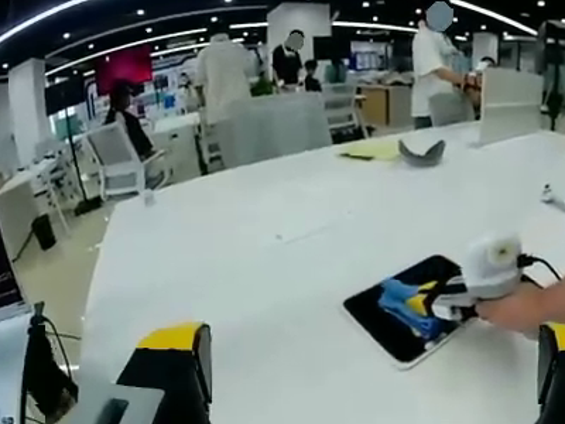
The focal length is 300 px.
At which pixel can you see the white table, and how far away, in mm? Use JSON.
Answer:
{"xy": [266, 274], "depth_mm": 578}

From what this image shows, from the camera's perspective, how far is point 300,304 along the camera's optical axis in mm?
490

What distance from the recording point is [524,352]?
284 millimetres

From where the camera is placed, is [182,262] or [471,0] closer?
[182,262]

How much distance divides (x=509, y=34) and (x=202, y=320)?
261.67 inches

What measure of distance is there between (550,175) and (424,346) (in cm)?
89.8

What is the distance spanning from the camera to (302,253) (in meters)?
0.624

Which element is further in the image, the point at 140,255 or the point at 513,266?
the point at 140,255

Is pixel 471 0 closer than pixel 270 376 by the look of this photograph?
No

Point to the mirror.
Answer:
[393, 324]

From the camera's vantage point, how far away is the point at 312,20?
17.344ft

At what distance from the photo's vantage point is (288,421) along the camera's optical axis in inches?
12.03

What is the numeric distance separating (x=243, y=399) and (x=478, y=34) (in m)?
6.568

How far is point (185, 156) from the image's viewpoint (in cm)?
271.3

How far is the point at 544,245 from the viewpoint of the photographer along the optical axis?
0.461 metres

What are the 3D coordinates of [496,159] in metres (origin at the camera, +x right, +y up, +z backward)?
(0.831, 0.209, -0.948)

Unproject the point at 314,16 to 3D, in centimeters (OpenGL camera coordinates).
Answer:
(40.1, 401.3, -525.4)

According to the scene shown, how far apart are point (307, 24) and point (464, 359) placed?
6.390m

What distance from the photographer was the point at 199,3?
461.9 cm
